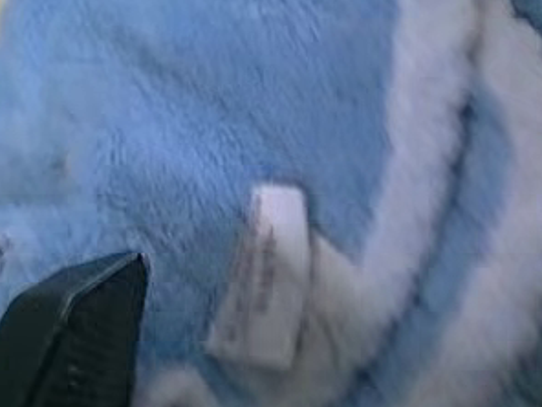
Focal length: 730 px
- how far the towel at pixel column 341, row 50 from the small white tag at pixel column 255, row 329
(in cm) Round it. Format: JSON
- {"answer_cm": 4}
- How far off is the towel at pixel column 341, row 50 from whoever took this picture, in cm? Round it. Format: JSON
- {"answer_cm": 9}
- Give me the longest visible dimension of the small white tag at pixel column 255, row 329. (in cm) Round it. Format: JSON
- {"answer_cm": 2}
